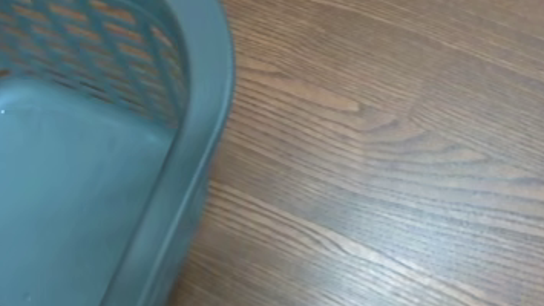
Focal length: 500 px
| nearer to lens (the grey basket seen at (199,83) / point (26,256)) | grey basket seen at (199,83) |
| camera range to point (337,230) (centimetres) | 45.6 |
| depth at point (517,198) (centimetres) | 45.7 |
| point (9,276) z-depth (centimetres) | 43.3 |
| measured depth of point (39,141) (centimetres) | 45.5 |
| distance camera to point (491,23) (centimetres) | 49.1 |
| depth to point (114,74) (centimetres) | 35.7 |
